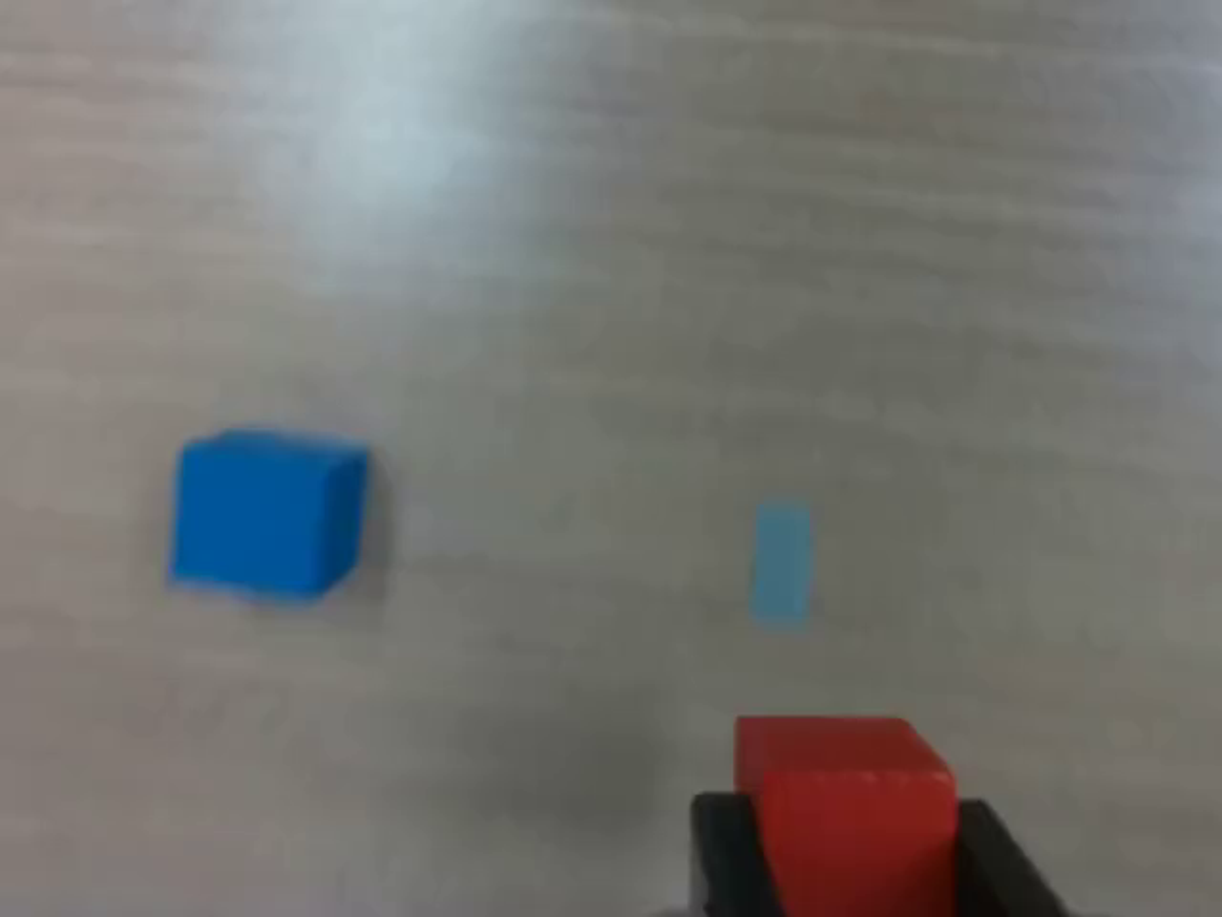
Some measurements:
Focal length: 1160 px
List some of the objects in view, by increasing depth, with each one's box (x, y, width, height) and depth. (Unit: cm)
blue cube: [172, 430, 197, 170], 19.8 cm
light blue tape piece: [750, 504, 65, 121], 22.1 cm

